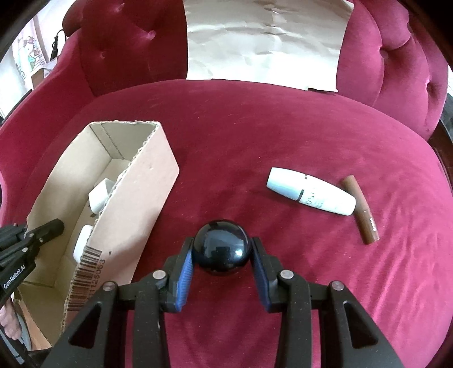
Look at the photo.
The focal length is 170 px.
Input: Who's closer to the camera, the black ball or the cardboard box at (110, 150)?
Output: The black ball
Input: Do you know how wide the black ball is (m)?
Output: 0.036 m
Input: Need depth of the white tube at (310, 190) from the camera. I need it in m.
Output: 0.137 m
